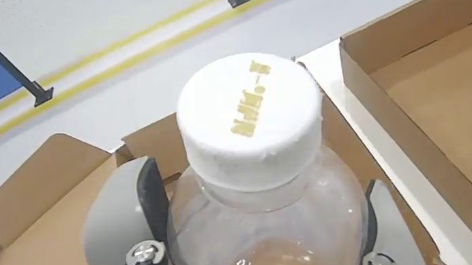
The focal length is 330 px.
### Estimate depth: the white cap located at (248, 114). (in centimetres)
7.8 centimetres.

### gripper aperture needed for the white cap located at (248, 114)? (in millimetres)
34 millimetres.

